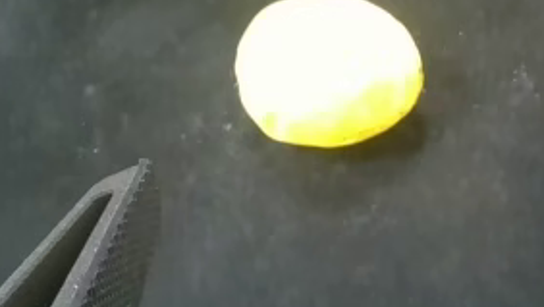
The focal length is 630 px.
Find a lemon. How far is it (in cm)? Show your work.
Pixel: (328, 68)
Edge pixels: (234, 70), (423, 70)
Span in pixels = 423 - 234 = 189 px
Physical span ≈ 8.1 cm
Depth = focal length * physical span / span in pixels = 630 * 8.1 / 189 = 27.0 cm
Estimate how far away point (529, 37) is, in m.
0.303
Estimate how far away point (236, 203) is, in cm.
29.0
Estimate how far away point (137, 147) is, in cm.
31.1
